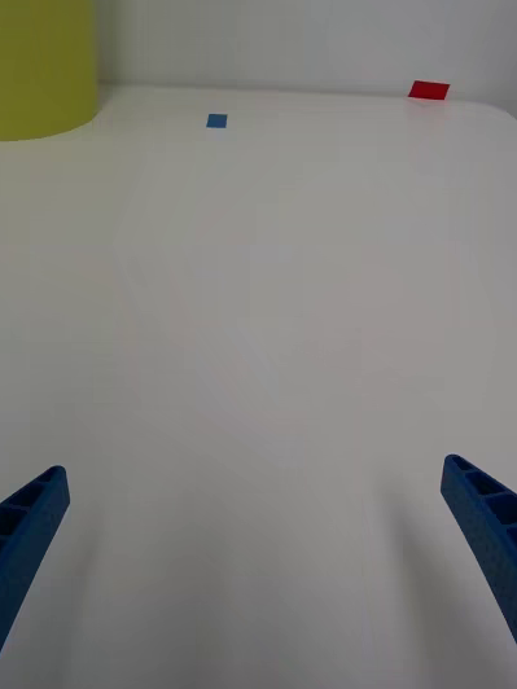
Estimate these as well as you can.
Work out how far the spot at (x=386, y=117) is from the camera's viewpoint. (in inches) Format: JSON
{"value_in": 21.2}

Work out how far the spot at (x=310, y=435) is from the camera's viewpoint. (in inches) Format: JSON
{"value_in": 8.6}

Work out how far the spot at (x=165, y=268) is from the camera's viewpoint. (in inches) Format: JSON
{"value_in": 11.9}

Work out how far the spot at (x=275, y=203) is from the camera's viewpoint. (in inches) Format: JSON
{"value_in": 14.7}

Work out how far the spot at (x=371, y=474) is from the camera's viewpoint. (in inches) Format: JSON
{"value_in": 8.1}

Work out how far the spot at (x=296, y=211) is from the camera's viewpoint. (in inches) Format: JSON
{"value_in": 14.5}

